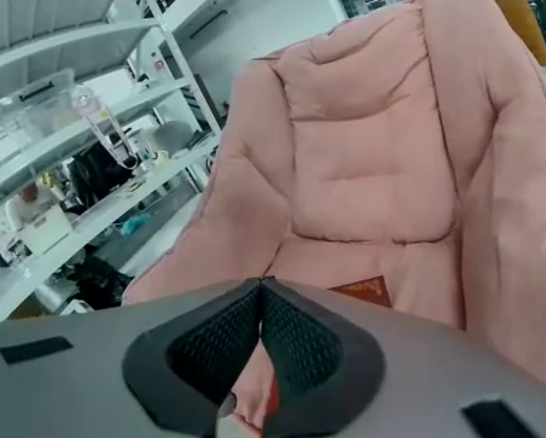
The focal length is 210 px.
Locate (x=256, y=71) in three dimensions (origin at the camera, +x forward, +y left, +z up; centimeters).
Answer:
(48.7, 4.3, 39.1)

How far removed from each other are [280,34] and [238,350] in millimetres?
5091

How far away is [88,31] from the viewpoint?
54.9 centimetres

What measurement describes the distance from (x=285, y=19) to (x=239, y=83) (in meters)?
4.524

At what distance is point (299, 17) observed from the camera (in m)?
3.094

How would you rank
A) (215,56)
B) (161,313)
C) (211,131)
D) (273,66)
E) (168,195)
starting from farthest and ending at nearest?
(215,56) > (168,195) > (211,131) > (273,66) > (161,313)

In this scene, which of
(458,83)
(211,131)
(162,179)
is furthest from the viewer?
(211,131)

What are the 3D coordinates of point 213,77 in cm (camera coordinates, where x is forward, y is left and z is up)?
(449.6, 149.6, 349.4)

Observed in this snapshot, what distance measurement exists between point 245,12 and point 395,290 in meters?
5.333

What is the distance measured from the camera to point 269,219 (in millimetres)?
476

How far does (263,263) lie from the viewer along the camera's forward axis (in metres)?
0.448

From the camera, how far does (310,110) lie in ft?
1.505

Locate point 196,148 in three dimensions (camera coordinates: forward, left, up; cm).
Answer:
(117.2, 45.1, 40.3)

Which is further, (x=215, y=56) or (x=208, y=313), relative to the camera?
(x=215, y=56)

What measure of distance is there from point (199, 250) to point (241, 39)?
5.192m

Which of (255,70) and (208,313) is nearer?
(208,313)

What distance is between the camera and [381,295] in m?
0.321

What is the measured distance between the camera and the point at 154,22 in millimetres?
791

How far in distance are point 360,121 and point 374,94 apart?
0.067m

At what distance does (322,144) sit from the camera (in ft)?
1.540

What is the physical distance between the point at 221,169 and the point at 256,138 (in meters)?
0.113

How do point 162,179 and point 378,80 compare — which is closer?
point 378,80

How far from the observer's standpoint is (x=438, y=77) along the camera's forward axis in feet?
0.921
